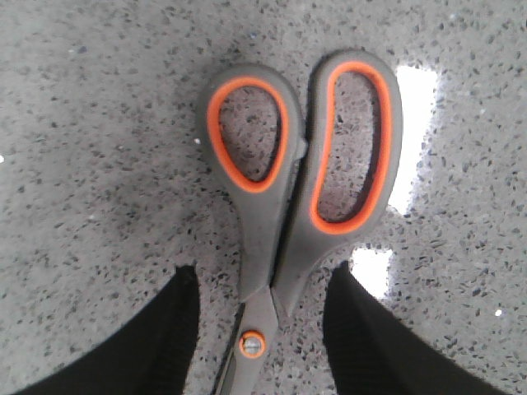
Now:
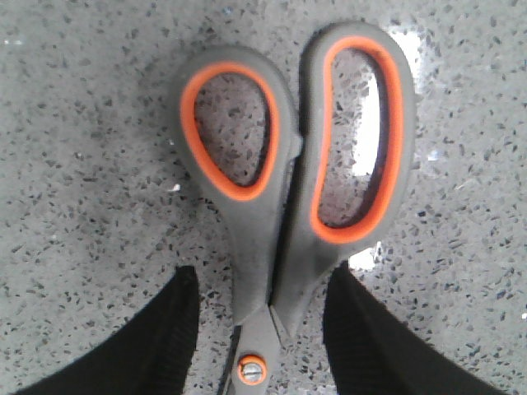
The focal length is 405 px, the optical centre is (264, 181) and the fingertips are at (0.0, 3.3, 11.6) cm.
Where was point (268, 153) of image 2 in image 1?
[278, 154]
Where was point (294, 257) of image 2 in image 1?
[294, 244]
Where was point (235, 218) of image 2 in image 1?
[245, 207]
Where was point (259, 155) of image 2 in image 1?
[270, 157]
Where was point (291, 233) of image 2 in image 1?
[292, 223]
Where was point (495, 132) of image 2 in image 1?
[472, 148]
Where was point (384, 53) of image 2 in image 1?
[378, 76]
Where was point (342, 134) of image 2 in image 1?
[341, 142]
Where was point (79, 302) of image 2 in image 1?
[107, 275]
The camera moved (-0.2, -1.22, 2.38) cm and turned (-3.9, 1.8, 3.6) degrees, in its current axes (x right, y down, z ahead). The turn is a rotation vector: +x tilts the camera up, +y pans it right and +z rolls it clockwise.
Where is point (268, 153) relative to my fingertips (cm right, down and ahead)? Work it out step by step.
Same point in image 1: (278, 154)
Lens distortion: small
Without the rotation = (278, 154) rotated by (3.9, -1.8, -3.6) degrees = (263, 126)
Parallax in y = 126 - 153 = -27 px
Pixels from centre = 126 - 181 = -55 px
Depth = (focal length · move down - pixels from centre · move ahead) / parallax = (405 · (-1.22) - (-55) · 2.38) / (-27) = (-494.1 - (-130.9)) / (-27) = -363.2 / (-27) = 13.5 cm
Right of the camera = (x - centre x) · depth / focal length = (268 - 264) · 13.5 / 405 = 0.1 cm
Down from the camera = (y - centre y) · depth / focal length = (153 - 181) · 13.5 / 405 = -0.9 cm
Offset = (right, down, depth) - fingertips = (0.1, -0.9, 13.5) - (0.0, 3.3, 11.6) = (0.1, -4.2, 1.9) cm
Between the fingers? no
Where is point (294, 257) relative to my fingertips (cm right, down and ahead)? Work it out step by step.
Same point in image 1: (294, 244)
Lens distortion: small
Without the rotation = (294, 244) rotated by (3.9, -1.8, -3.6) degrees = (284, 214)
Parallax in y = 214 - 257 = -43 px
Pixels from centre = 214 - 181 = 33 px
Depth = (focal length · move down - pixels from centre · move ahead) / parallax = (405 · (-1.22) - 33 · 2.38) / (-43) = (-494.1 - 78.54) / (-43) = -572.64 / (-43) = 13.3 cm
Right of the camera = (x - centre x) · depth / focal length = (294 - 264) · 13.3 / 405 = 1.0 cm
Down from the camera = (y - centre y) · depth / focal length = (257 - 181) · 13.3 / 405 = 2.5 cm
Offset = (right, down, depth) - fingertips = (1.0, 2.5, 13.3) - (0.0, 3.3, 11.6) = (1.0, -0.8, 1.7) cm
Between the fingers? no
